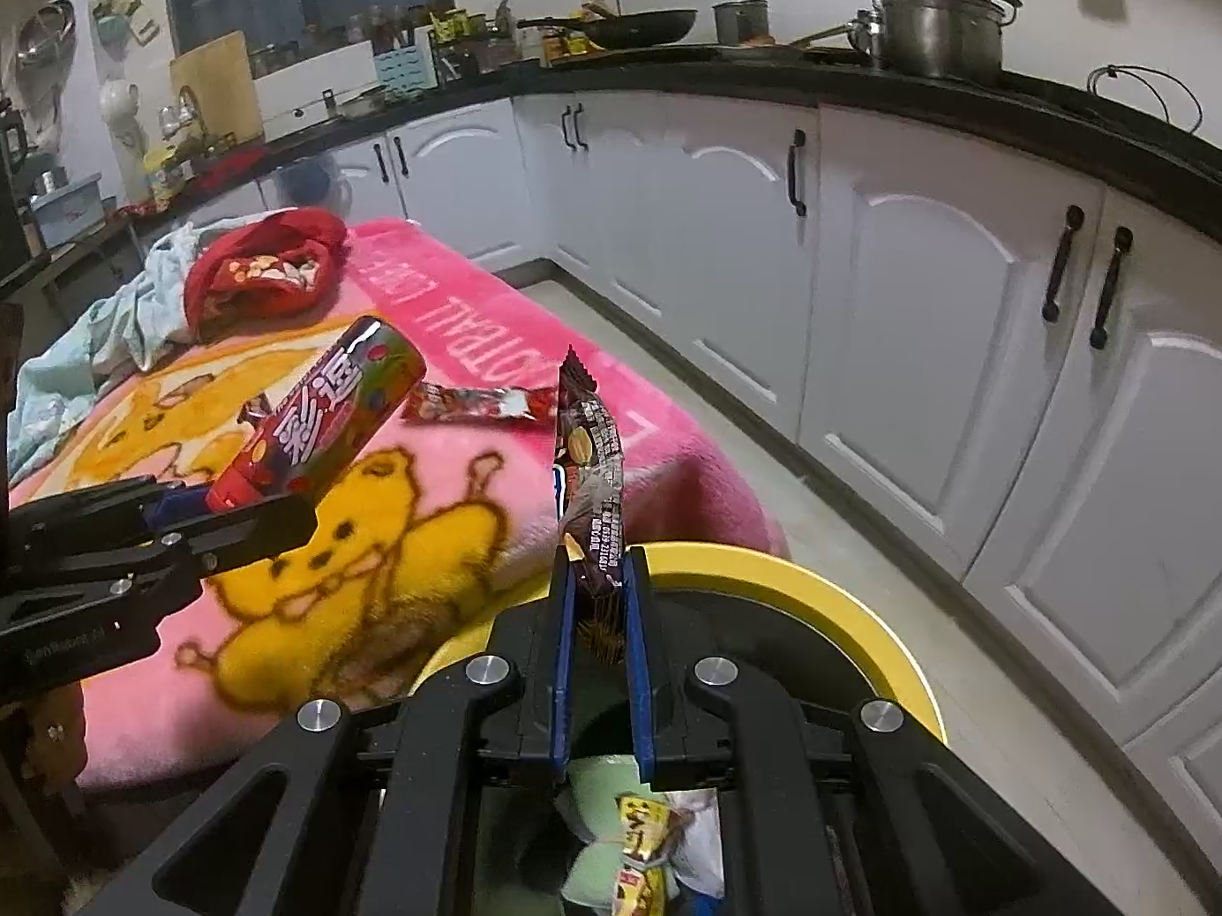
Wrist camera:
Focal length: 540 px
Q: left or right: which way does the dark brown crinkly snack wrapper seen at (586,435) go to reach the red wrapper seen at (350,391)?
A: right B: left
A: B
Q: Is the dark brown crinkly snack wrapper seen at (586,435) too wide to grasp if the fingers open to 4 centimeters?
A: No B: Yes
A: A
